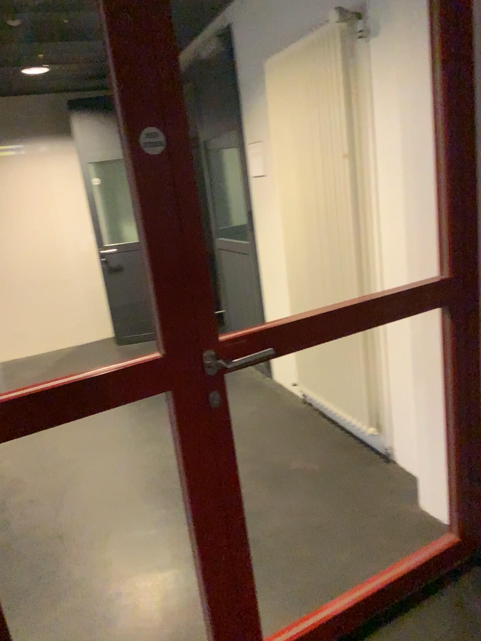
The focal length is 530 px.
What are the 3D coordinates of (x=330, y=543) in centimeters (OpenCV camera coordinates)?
(38, 95, 219)

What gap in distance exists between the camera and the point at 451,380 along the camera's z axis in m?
1.84

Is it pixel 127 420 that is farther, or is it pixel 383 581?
pixel 127 420

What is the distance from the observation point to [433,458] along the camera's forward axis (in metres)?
2.21

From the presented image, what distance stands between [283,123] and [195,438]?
6.87 feet

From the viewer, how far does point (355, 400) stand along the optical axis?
288cm

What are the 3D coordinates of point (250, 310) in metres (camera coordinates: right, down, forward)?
(0.09, -0.02, 4.20)

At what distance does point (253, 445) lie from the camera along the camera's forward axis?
3.09 m

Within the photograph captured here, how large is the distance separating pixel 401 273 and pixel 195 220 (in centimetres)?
115

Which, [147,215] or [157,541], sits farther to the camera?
[157,541]

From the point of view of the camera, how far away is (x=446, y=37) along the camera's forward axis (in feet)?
5.51

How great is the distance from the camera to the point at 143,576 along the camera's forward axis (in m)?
2.15

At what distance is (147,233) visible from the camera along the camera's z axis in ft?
4.03

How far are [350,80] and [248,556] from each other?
78.7 inches

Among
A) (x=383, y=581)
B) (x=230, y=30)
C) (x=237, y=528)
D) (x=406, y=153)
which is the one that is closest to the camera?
(x=237, y=528)

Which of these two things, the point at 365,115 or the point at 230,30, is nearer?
the point at 365,115

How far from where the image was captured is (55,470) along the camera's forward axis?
310 centimetres

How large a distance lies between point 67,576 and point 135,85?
6.47 feet

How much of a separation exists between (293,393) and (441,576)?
72.4 inches

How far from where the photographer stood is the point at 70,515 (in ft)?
8.66

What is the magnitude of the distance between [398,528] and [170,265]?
1633 millimetres

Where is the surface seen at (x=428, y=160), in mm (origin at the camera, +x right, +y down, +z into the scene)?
(673, -546, 1893)

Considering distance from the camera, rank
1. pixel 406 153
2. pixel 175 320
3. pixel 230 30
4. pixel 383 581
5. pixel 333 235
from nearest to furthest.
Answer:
pixel 175 320 < pixel 383 581 < pixel 406 153 < pixel 333 235 < pixel 230 30
